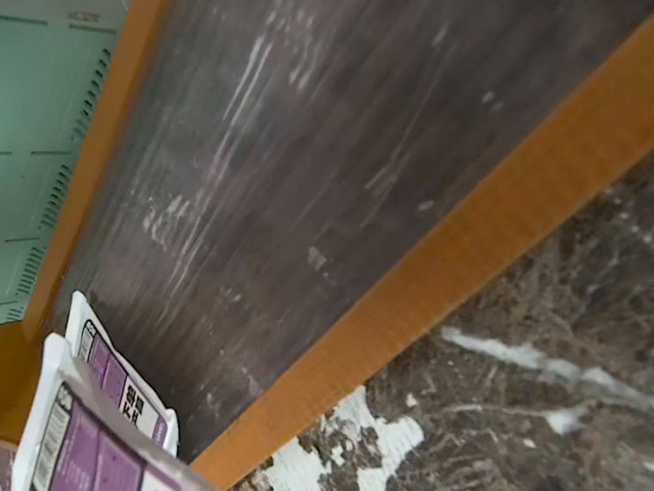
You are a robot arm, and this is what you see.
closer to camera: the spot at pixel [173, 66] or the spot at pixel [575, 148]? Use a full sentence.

When the spot at pixel [173, 66] and the spot at pixel [575, 148] are compared by distance to the camera, the closer is the spot at pixel [575, 148].

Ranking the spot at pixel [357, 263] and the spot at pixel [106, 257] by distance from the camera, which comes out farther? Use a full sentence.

Between the spot at pixel [357, 263] and the spot at pixel [106, 257], the one lying at greater depth is the spot at pixel [106, 257].

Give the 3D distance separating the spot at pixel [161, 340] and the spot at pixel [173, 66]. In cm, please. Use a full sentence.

A string stretched from the spot at pixel [161, 340] to the spot at pixel [173, 66] would measure 13.3 cm.

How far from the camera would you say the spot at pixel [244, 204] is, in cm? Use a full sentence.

Looking through the camera, the spot at pixel [244, 204] is about 26.0 cm away.

